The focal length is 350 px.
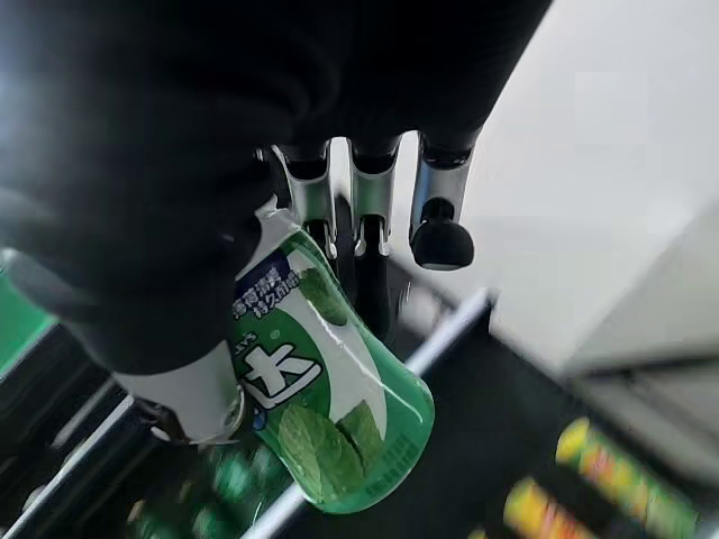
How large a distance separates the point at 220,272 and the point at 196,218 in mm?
14

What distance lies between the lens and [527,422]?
31.21 inches

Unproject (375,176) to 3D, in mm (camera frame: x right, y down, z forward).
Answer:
(13, -41, 131)

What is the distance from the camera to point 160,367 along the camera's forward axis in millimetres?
72

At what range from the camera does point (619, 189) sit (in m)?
0.948

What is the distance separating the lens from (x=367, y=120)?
0.072 meters

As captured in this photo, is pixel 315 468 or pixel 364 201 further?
pixel 364 201

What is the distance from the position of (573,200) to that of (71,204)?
3.829 ft

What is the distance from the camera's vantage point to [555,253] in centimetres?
94.7

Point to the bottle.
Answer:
(326,392)

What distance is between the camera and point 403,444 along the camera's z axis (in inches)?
4.37

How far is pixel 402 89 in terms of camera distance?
0.065 m

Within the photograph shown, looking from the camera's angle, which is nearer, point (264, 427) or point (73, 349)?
point (264, 427)

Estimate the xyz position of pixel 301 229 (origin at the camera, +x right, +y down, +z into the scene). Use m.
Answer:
(-0.012, -0.018, 0.111)

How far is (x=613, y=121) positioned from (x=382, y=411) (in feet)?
4.194

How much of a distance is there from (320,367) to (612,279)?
105.1 cm

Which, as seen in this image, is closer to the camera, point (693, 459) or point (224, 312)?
point (224, 312)

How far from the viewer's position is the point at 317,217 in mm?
143
